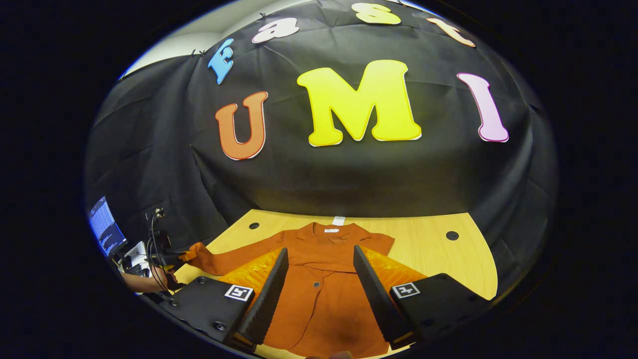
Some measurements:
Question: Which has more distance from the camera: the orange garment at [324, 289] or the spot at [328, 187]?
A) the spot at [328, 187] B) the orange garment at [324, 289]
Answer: A)

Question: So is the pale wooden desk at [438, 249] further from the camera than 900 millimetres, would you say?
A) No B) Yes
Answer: A)

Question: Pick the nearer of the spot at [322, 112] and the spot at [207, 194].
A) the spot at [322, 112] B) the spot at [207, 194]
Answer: A)

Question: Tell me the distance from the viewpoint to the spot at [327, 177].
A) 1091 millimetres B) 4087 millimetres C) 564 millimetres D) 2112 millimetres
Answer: C)

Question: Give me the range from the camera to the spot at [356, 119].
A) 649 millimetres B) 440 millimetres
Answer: B)

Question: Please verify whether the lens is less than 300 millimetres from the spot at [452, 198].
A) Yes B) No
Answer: B)

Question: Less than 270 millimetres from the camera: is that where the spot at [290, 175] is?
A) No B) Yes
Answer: A)

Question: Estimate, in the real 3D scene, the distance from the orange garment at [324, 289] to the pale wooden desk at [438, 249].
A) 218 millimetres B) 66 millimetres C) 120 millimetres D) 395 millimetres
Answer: D)

